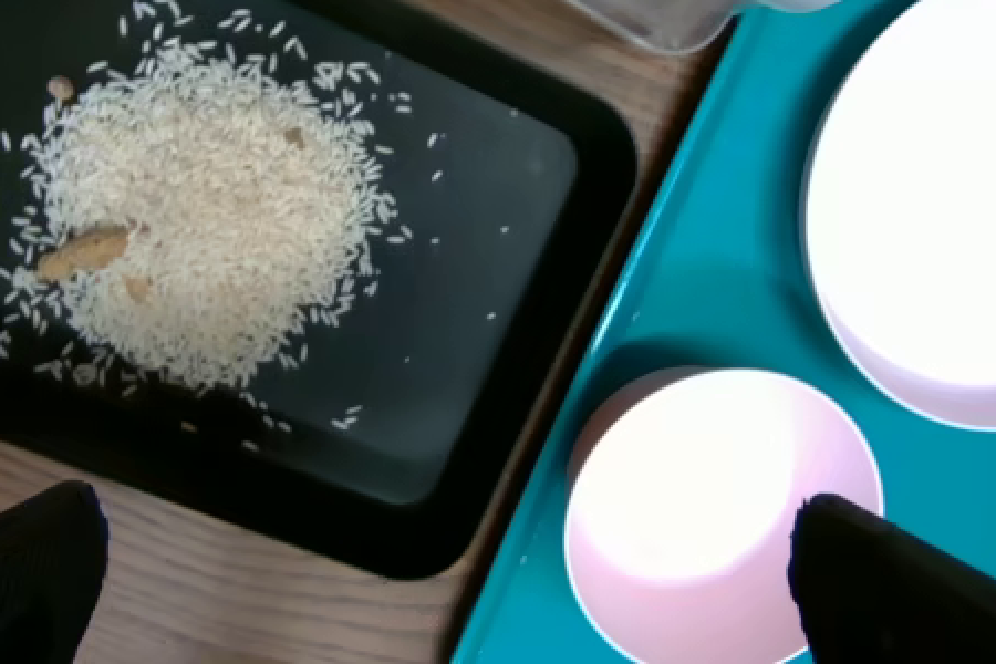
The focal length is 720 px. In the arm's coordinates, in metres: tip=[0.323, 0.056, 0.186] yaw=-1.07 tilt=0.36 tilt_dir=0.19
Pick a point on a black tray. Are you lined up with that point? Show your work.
Black tray: pixel (372, 494)
Going straight down, the gripper lands at: (392, 300)
Offset right in the image ≈ -0.008 m
Offset up in the image ≈ -0.080 m
Image right, in the arm's axes = (cos(yaw), sin(yaw)) = (cos(-1.07), sin(-1.07)) = (0.480, -0.877)
Image up, in the arm's axes = (-sin(yaw), cos(yaw)) = (0.877, 0.480)
Move = offset right * image right + offset up * image up = -0.008 * (0.480, -0.877) + (-0.080) * (0.877, 0.480) = (-0.074, -0.031) m
Target = tip + move = (0.323, 0.056) + (-0.074, -0.031) = (0.249, 0.025) m
Distance to move = sqrt((-0.074)^2 + (-0.031)^2) = 0.080 m
Lined up (within 0.02 m)? 0.080 >= 0.02, so no
